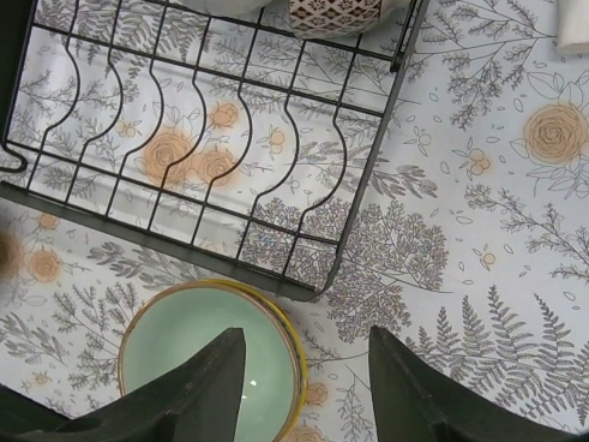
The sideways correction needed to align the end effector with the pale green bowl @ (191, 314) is 7.7 centimetres left.
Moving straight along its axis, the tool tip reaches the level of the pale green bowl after 9.9 centimetres.
